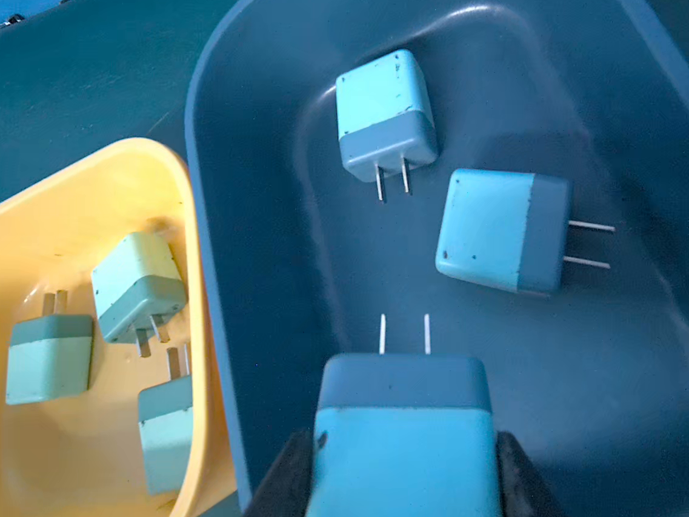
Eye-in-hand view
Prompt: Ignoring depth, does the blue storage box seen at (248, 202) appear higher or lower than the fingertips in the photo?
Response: higher

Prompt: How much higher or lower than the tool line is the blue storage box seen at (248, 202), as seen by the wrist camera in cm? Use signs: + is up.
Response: +1.8

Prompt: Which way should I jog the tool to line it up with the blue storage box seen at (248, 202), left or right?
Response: left

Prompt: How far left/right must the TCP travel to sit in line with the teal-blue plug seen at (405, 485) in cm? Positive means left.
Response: +0.2

